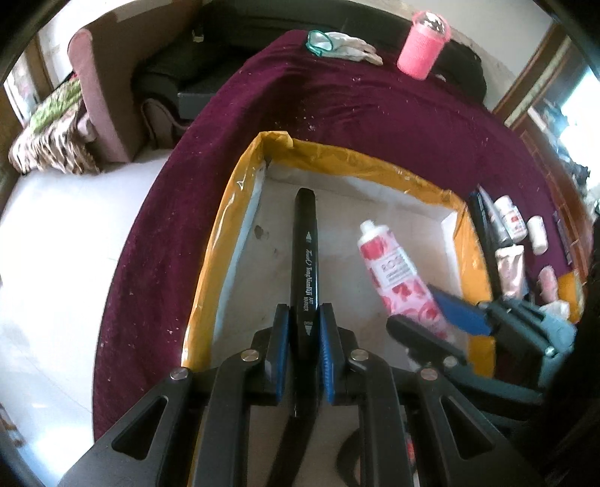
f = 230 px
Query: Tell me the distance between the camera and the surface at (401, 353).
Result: It's about 14.2 cm away.
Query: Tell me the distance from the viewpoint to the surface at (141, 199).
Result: 91.7 cm or so.
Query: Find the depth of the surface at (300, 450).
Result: Its depth is about 10.2 cm.
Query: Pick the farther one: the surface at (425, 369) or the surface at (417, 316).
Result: The surface at (417, 316) is more distant.
